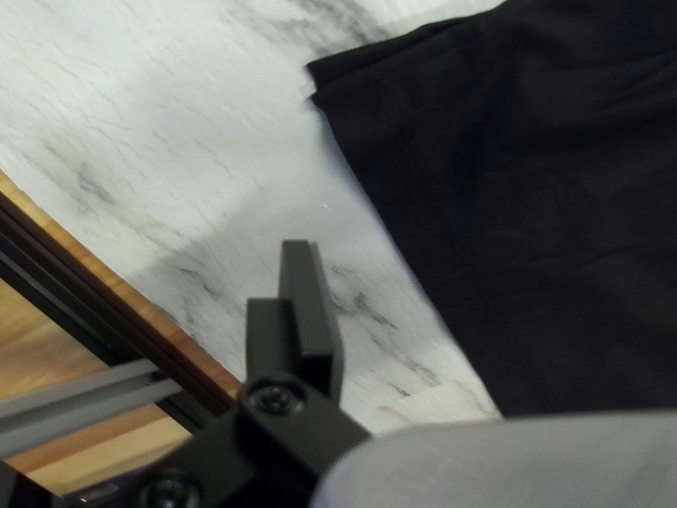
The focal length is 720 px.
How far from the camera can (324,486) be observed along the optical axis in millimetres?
79

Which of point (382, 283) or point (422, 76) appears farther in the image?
point (382, 283)

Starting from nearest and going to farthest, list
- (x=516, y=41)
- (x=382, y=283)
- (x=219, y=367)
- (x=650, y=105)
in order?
(x=516, y=41) → (x=650, y=105) → (x=382, y=283) → (x=219, y=367)

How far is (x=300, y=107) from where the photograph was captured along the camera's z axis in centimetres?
25.6

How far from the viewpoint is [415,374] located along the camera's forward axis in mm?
357

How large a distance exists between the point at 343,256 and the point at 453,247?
4.4 centimetres

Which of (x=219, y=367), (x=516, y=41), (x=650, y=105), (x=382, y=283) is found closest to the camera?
(x=516, y=41)

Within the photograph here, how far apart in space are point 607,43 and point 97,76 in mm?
167

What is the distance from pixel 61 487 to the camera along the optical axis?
1.408 feet

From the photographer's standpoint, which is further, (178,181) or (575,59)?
(178,181)

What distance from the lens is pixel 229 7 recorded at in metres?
0.230

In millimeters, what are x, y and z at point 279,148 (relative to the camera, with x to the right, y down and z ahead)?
(-22, -39, 267)

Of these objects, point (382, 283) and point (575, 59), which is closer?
point (575, 59)

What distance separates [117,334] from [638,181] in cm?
21.9

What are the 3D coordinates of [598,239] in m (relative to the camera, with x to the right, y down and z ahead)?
(0.099, -0.006, 0.302)

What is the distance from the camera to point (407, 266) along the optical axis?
1.016 feet

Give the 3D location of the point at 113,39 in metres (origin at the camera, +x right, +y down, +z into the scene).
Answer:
(-0.076, -0.073, 0.234)

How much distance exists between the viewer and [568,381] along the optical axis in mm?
360

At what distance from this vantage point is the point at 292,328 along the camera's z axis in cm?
12.1

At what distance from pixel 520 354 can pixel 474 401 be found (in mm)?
41

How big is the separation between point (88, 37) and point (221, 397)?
20.3 centimetres

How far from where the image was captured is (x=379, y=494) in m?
0.075

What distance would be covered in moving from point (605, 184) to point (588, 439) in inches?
8.55
